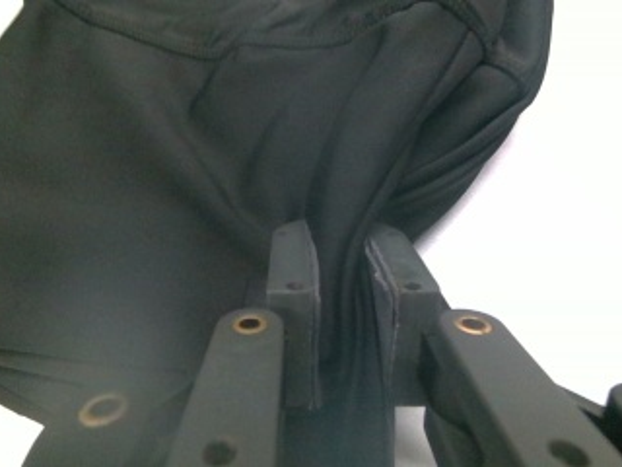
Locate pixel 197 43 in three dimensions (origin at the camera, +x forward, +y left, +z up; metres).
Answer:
(0.173, 0.047, 0.079)

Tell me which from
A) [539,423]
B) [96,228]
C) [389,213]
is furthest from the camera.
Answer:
[96,228]

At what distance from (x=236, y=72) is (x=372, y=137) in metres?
0.08

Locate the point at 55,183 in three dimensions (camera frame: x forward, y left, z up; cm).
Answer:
(16.0, 9.9, 1.9)

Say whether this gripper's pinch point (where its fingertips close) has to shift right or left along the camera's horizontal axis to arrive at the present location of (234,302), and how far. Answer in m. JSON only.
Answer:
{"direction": "left", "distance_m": 0.029}

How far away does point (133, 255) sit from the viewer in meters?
0.15

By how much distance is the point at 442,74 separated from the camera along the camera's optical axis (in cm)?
12.9

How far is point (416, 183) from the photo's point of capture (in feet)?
0.40

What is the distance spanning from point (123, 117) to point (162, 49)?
0.03m

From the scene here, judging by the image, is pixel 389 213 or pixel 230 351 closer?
pixel 230 351

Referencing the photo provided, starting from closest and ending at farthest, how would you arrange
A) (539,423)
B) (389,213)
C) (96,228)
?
(539,423), (389,213), (96,228)

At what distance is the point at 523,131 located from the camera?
13.5 centimetres

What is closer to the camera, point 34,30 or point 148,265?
point 148,265

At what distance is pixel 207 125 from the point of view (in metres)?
0.16

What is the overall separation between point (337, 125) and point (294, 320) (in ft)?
0.28

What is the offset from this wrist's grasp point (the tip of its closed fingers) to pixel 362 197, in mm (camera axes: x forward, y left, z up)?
(1, -9, 16)

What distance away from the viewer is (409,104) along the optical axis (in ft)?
0.41

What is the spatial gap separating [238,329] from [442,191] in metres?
0.07

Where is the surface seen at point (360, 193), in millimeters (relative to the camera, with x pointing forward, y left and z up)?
(115, -13, 11)

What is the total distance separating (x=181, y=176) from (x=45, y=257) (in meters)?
0.06

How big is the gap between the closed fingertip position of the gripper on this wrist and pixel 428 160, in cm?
4.1

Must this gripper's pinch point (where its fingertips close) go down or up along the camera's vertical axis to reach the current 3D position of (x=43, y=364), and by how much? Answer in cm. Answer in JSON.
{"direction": "down", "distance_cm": 3.3}

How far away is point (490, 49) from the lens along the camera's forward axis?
0.444 feet

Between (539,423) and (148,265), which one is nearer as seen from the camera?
(539,423)

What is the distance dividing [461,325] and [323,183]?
0.222ft

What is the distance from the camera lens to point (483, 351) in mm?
64

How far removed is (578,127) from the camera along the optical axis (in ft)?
0.47
